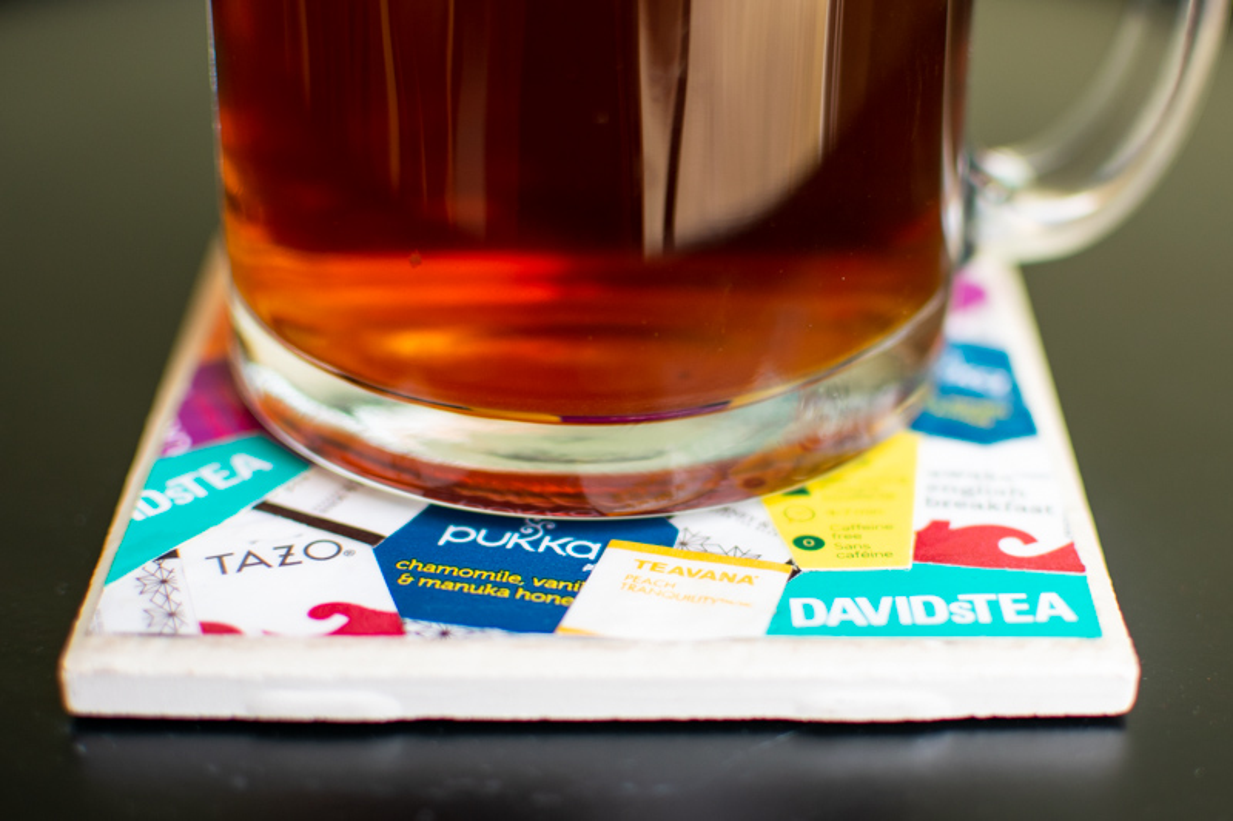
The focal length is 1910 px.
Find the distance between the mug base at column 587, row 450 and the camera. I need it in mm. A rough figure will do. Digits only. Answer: 206
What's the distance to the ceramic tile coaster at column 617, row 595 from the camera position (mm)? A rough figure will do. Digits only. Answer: 197
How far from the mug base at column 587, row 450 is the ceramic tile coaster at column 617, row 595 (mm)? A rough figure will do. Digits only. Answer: 18
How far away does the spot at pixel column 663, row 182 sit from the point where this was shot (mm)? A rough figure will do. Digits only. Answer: 196
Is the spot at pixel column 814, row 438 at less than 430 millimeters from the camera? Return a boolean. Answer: true
